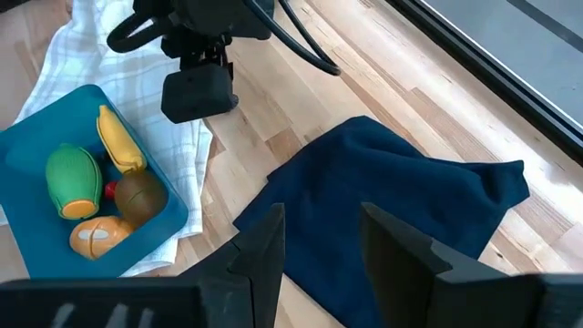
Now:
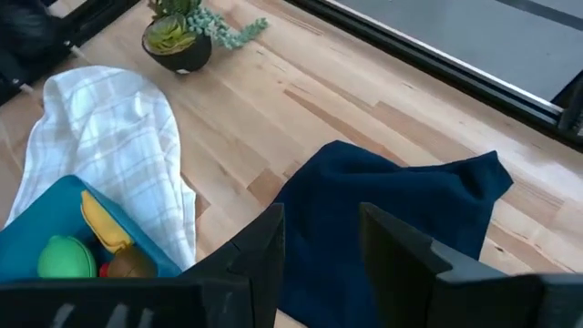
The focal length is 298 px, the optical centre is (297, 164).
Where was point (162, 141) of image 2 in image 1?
hidden
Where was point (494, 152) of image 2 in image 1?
[520, 162]
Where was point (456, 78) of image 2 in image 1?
[499, 82]
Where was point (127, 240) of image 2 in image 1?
[140, 163]
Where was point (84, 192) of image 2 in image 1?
[102, 107]
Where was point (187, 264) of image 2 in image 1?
[192, 203]
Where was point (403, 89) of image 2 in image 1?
[441, 81]
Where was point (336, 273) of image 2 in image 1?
[337, 242]
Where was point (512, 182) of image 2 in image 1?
[528, 195]
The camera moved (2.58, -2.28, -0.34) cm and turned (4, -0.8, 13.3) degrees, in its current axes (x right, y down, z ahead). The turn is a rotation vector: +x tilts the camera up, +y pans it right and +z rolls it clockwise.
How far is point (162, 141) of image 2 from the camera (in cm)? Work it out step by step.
Same point in image 1: hidden, so can't triangulate
Estimated depth ≈ 40.3 cm
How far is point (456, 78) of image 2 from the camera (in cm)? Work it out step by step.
Same point in image 1: (499, 82)
Lens distortion: small
With the camera's turn undone = (499, 82) rotated by (-4, 0.8, -13.3) degrees = (479, 59)
Disparity in x = 479 − 456 = 23 px
Pixels from centre = 479 − 297 = 182 px
Depth = (focal length × move right − pixels from centre × move ahead) / disparity = (298 × 2.58 − 182 × (-0.34)) / 23 = (768.84 − (-61.88)) / 23 = 830.72 / 23 = 36.1 cm
